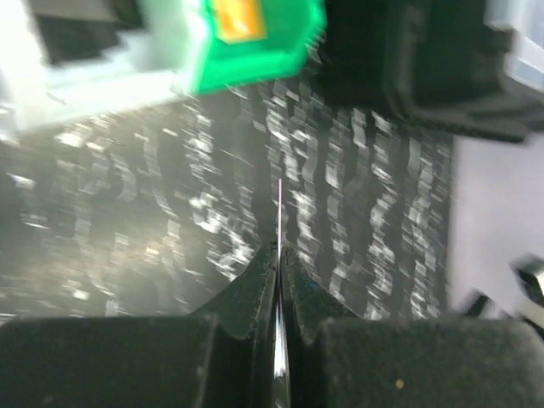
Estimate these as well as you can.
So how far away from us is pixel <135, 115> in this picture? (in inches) 12.9 inches
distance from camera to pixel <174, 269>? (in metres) 0.372 metres
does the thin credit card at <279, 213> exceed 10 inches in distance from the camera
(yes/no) yes
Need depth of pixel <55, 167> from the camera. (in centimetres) 29.6 centimetres
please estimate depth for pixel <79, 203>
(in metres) 0.311 metres
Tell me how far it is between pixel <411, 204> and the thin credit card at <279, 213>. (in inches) 11.4 inches
